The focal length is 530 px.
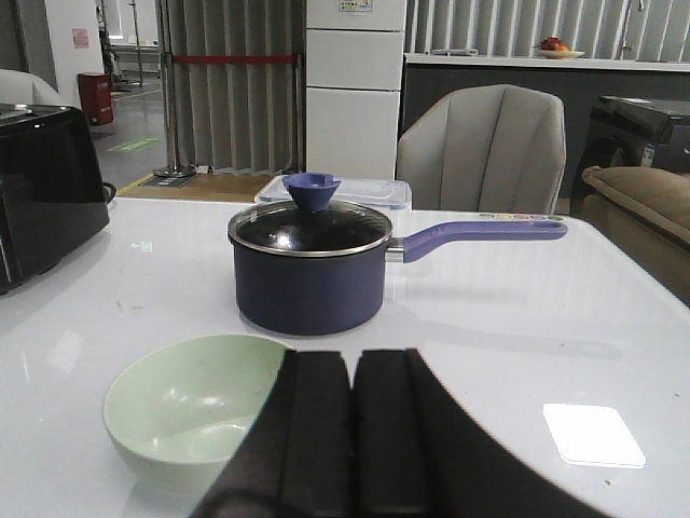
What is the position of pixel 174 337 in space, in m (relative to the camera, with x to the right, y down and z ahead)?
(-0.165, 0.089, 0.525)

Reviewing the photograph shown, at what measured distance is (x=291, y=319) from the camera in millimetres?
523

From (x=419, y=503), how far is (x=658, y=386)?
49.0cm

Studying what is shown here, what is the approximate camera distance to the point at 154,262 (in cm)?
69.1

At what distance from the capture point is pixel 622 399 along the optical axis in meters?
0.45

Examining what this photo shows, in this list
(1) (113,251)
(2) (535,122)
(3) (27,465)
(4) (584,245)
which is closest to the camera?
(3) (27,465)

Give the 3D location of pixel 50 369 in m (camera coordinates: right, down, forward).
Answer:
(-0.255, 0.108, 0.469)

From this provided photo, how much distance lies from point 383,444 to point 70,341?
50.5 cm

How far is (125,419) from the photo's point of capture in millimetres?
375

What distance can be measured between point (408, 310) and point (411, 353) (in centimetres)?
48.6

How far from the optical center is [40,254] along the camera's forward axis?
618 millimetres

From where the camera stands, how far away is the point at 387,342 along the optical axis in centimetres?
52.8

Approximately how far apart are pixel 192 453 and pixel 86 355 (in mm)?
175

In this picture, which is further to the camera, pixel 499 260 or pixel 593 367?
pixel 499 260

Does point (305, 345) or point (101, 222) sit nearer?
point (305, 345)

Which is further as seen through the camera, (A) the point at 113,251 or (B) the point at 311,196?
(A) the point at 113,251

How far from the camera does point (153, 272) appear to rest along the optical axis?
2.174 feet

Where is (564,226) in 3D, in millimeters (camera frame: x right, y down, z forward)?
(228, -21, 547)

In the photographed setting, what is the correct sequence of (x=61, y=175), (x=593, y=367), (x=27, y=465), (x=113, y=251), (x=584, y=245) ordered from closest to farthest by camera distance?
(x=27, y=465) → (x=593, y=367) → (x=61, y=175) → (x=113, y=251) → (x=584, y=245)

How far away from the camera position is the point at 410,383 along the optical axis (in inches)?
4.01

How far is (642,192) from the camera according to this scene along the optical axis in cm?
147.7

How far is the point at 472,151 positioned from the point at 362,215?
1.14 metres

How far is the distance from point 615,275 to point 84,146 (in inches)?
28.21
